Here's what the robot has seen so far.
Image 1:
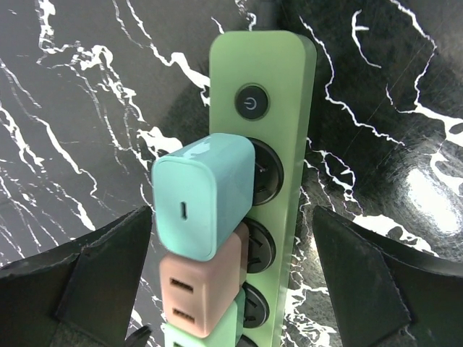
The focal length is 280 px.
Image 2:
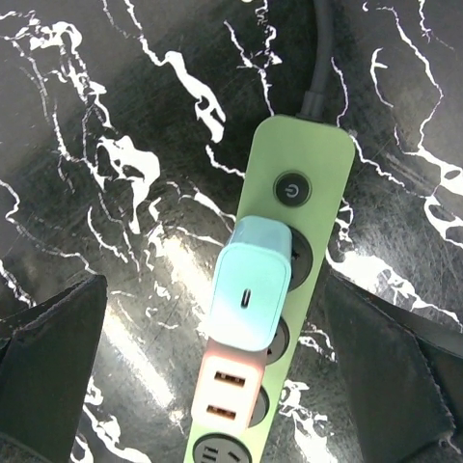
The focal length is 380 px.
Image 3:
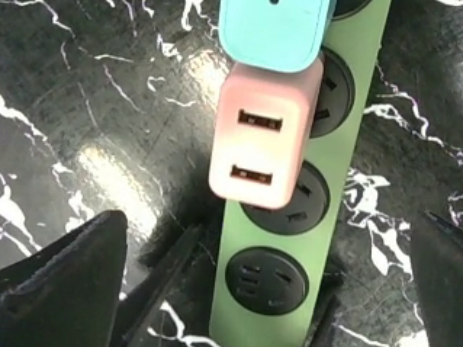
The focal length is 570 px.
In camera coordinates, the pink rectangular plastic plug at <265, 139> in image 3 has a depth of 16.2 cm.
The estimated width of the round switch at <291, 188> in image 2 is 1.6 cm.
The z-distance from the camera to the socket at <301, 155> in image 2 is 16.9 cm.
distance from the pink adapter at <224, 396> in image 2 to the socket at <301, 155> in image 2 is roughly 10.9 cm
